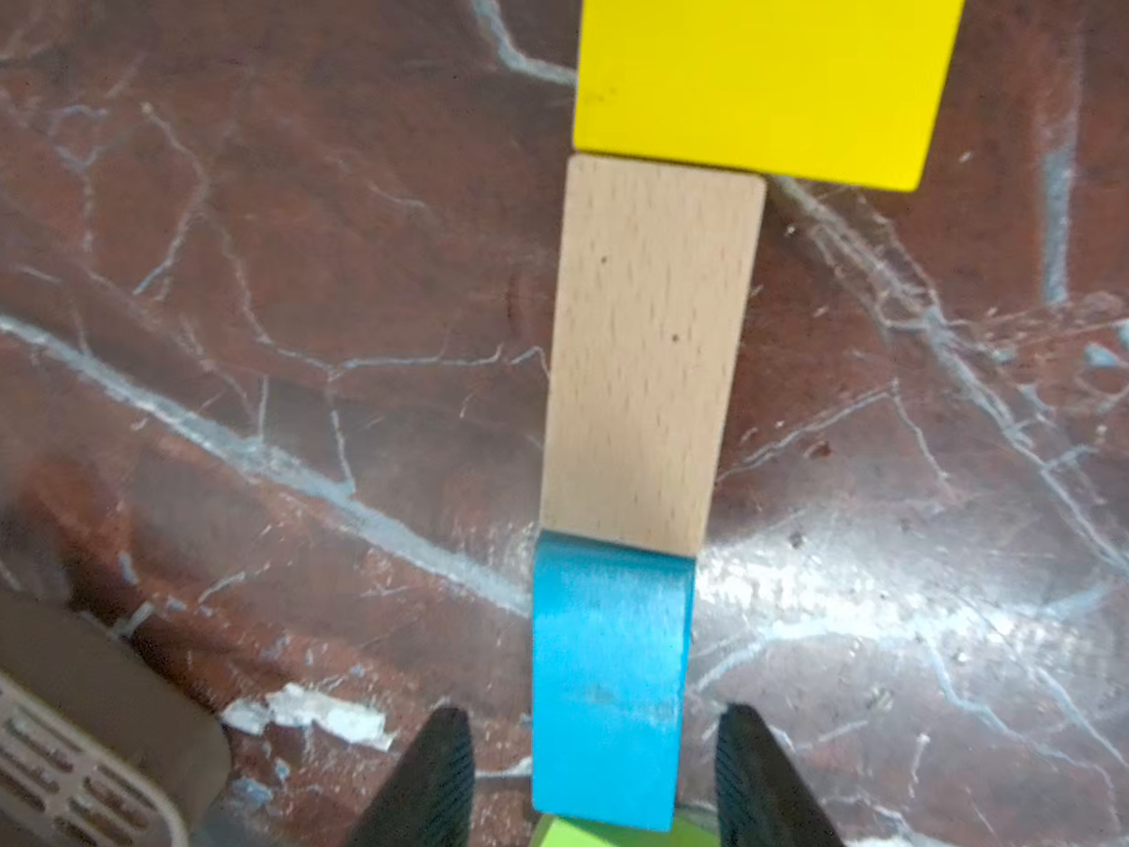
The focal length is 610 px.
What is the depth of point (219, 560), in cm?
13.9
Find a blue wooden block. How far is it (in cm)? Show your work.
Position in the image: (611, 602)
Endpoints: (534, 675), (684, 687)
Size in the image = √((684 - 534)² + (687 - 675)²) = 150 px
Physical size ≈ 2.9 cm
Depth = focal length · physical size / size in the image = 610 · 2.9 / 150 = 11.8 cm
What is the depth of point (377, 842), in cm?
6.8
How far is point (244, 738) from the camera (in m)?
0.155
